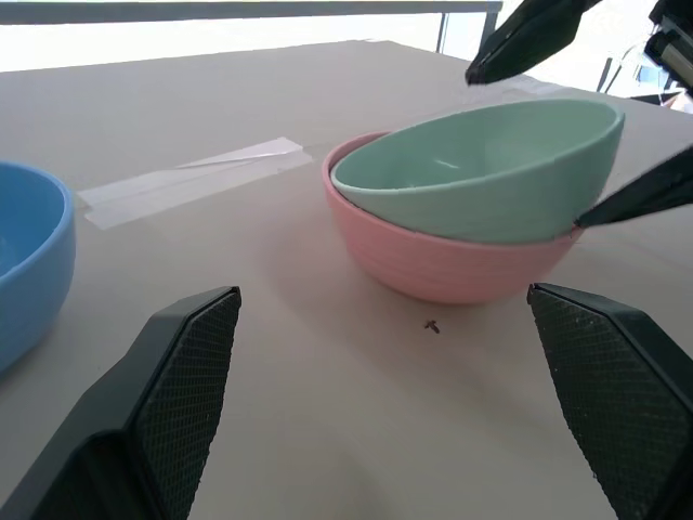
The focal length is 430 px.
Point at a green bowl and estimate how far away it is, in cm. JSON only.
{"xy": [434, 189], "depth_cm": 17.5}
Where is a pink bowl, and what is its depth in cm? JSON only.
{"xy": [429, 268], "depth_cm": 19.9}
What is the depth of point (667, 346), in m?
0.066
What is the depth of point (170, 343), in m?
0.069
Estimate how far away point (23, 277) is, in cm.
15.9
